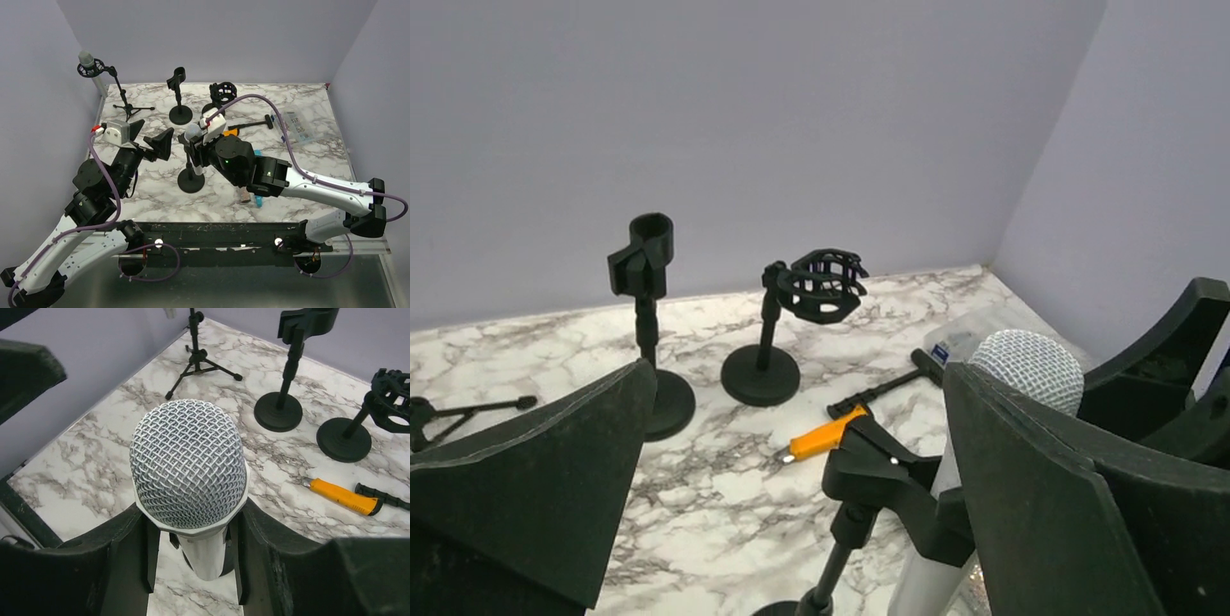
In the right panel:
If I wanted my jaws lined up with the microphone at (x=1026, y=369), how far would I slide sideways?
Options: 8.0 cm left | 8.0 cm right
8.0 cm right

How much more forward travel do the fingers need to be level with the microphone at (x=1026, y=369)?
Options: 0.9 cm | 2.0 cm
2.0 cm

